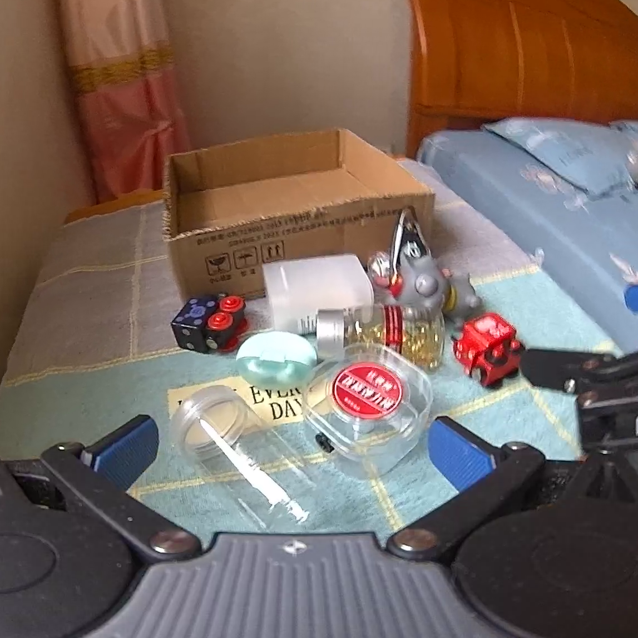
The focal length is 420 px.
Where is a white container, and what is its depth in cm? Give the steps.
Location: (300, 287)
Endpoints: (268, 301), (371, 286)
Apparent size = √((371 - 268)² + (301 - 286)²) = 104 px
Real size ≈ 8.2 cm
Depth = focal length · real size / apparent size = 420 · 8.2 / 104 = 33.1 cm
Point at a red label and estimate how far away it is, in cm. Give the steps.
Location: (368, 390)
Endpoints: (336, 375), (397, 405)
Apparent size = √((397 - 336)² + (405 - 375)²) = 68 px
Real size ≈ 4.3 cm
Depth = focal length · real size / apparent size = 420 · 4.3 / 68 = 26.6 cm
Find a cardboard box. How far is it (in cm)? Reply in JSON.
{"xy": [247, 204], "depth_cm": 49.4}
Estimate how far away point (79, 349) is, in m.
0.339
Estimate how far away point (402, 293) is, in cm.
32.1
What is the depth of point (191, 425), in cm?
23.6
